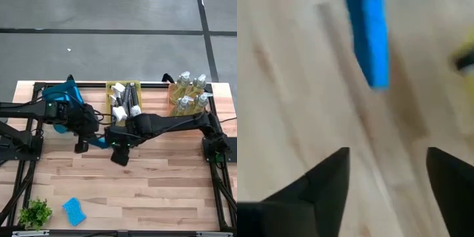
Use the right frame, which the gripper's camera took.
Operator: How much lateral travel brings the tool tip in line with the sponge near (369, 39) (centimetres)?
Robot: It comes to 1.2cm left.
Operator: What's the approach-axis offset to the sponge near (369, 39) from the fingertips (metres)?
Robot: That'd be 0.042m.
